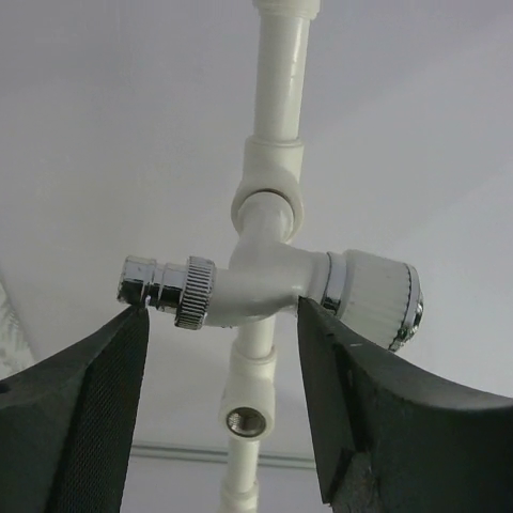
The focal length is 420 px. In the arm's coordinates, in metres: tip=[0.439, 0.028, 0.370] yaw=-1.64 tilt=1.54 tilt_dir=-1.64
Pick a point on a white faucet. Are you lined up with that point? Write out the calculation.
White faucet: at (266, 286)
Going straight down, the gripper lands at: (223, 312)
Offset right in the picture ~ 0.011 m
Offset up in the picture ~ 0.002 m
Picture right, in the arm's axes = (cos(yaw), sin(yaw)) = (cos(-1.64), sin(-1.64)) = (-0.069, -0.998)
Picture up, in the arm's axes = (-sin(yaw), cos(yaw)) = (0.998, -0.069)
Move = offset right * picture right + offset up * picture up = 0.011 * (-0.069, -0.998) + 0.002 * (0.998, -0.069) = (0.001, -0.011) m
Goal = tip + move = (0.439, 0.028) + (0.001, -0.011) = (0.440, 0.017) m
Length of the move = sqrt(0.001**2 + (-0.011)**2) = 0.011 m
Lined up (within 0.02 m)? 0.011 < 0.02, so yes
